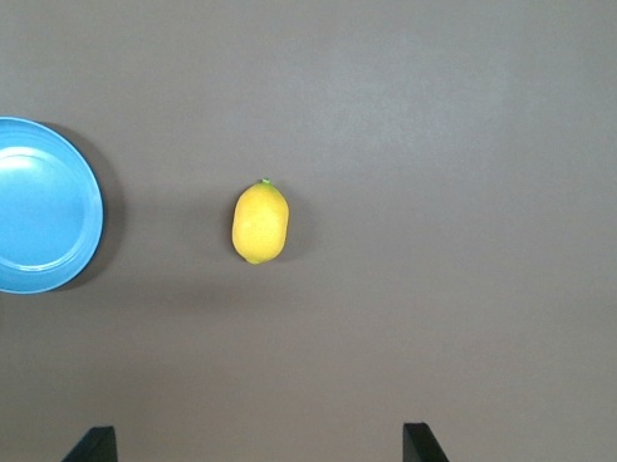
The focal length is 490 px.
Someone mistakenly called the bigger of these two the smaller one. Which did they call smaller, the blue plate @ (11,195) or the lemon? Answer: the blue plate
Which way, left or right, should you tell someone standing behind the camera and facing the same way to turn so the blue plate @ (11,195) is straight ahead? Answer: left
To grab the blue plate @ (11,195), should the gripper move toward the left or right side of the image? Answer: left
Which item needs a wide doorway for the arm to carry it through, the blue plate @ (11,195) or the lemon? Answer: the blue plate
